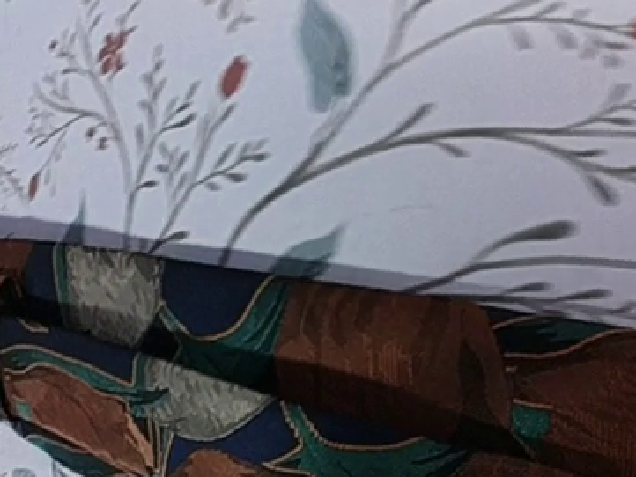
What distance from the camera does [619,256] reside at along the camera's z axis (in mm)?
90

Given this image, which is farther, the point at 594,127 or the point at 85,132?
the point at 85,132

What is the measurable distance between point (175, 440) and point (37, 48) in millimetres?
133

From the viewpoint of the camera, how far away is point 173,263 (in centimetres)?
14.0

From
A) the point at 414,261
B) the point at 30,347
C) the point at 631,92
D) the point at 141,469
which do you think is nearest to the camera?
the point at 631,92

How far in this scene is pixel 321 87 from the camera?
120mm

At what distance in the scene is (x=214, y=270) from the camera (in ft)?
0.436

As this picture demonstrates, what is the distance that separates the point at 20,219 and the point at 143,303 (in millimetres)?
69

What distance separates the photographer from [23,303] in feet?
0.560

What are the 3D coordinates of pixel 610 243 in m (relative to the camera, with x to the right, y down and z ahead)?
(0.048, 0.001, 0.091)

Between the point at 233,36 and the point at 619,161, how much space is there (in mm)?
88

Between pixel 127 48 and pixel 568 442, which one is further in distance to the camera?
pixel 127 48

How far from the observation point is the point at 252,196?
0.424ft

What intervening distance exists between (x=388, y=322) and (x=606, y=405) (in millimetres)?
42

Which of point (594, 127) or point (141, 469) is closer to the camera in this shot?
point (594, 127)

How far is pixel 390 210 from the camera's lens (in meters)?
0.112

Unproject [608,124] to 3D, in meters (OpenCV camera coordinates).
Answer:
(0.048, -0.020, 0.091)

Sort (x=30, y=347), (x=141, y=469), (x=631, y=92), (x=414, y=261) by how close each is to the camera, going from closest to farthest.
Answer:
1. (x=631, y=92)
2. (x=414, y=261)
3. (x=141, y=469)
4. (x=30, y=347)

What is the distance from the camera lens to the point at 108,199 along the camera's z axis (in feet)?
0.509

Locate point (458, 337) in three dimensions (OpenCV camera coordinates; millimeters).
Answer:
(24, 17, 102)

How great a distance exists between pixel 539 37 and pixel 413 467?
79mm

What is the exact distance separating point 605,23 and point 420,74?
0.036m

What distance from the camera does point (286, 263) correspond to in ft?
0.409
